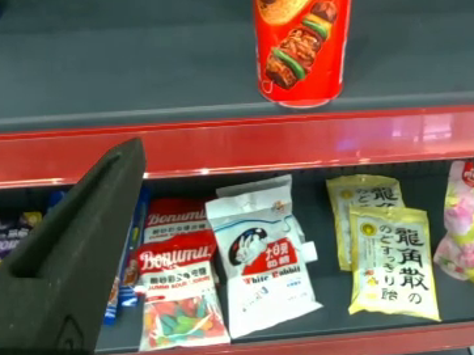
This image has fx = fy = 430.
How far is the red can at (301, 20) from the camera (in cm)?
27.3
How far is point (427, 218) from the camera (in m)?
0.740
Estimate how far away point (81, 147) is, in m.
0.308
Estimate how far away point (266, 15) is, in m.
0.271
